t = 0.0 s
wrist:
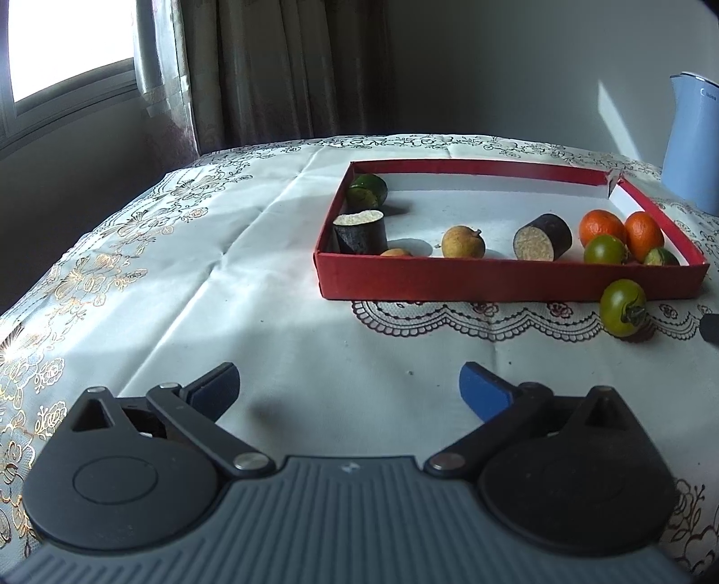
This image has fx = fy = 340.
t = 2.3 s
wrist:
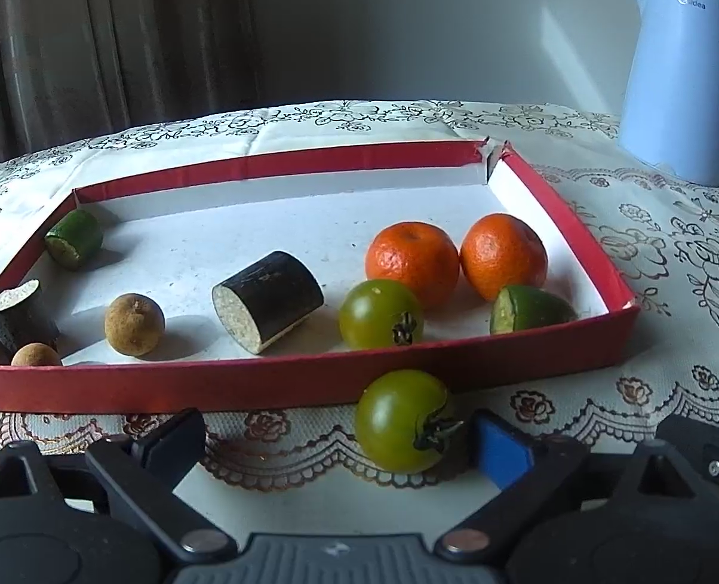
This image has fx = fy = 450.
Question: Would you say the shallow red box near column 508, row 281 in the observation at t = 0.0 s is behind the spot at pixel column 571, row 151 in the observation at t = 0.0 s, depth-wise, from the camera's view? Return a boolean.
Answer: false

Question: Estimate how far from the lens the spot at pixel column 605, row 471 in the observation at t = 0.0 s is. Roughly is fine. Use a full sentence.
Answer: The camera is 5 centimeters from the spot at pixel column 605, row 471 in the observation at t = 0.0 s.

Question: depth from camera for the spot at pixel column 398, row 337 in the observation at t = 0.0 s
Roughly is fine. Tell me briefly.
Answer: The depth is 18 centimeters.

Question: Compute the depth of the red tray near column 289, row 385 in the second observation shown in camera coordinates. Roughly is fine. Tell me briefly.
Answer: 15 centimeters.

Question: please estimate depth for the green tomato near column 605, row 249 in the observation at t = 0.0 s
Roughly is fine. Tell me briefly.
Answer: 18 centimeters, roughly.

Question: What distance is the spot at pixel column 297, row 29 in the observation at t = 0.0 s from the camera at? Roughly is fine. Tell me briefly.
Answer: The depth is 71 centimeters.

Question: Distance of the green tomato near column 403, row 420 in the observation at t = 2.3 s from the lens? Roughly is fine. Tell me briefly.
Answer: That's 13 centimeters.

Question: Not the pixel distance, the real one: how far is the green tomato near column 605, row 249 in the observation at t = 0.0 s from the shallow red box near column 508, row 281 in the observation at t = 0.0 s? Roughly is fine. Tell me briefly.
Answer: approx 9 centimeters

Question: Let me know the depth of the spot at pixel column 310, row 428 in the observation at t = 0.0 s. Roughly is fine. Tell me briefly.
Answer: It's roughly 14 centimeters from the lens.

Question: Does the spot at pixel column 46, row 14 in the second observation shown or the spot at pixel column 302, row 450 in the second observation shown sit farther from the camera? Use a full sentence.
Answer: That would be the spot at pixel column 46, row 14 in the second observation shown.

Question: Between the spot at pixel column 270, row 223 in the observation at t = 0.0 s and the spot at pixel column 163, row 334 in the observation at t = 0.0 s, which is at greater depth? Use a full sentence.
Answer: The spot at pixel column 270, row 223 in the observation at t = 0.0 s is the farther one.

